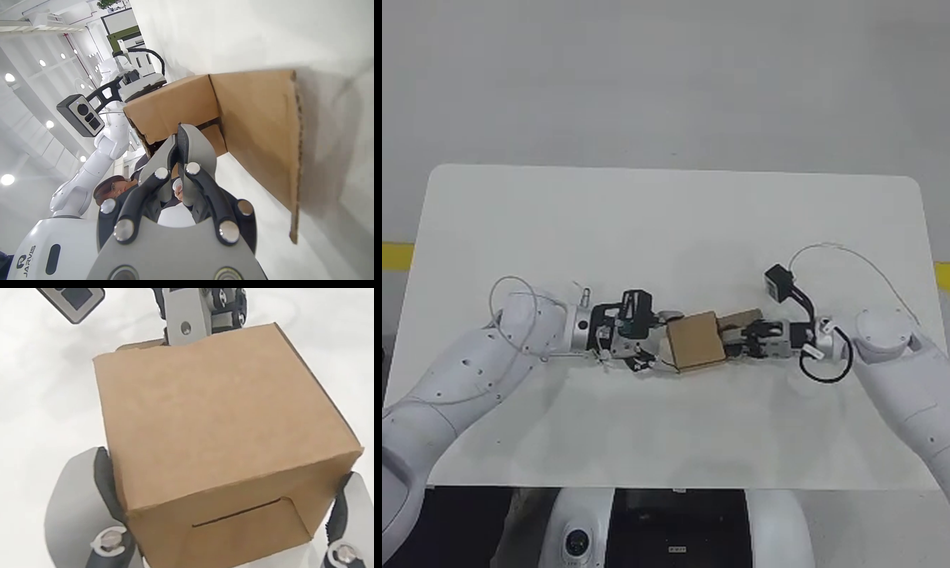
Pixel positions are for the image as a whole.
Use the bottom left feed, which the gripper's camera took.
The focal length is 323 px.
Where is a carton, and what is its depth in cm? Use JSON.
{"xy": [210, 416], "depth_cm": 11.4}
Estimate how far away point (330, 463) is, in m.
0.106
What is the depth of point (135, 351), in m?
0.137
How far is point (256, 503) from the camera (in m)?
0.113
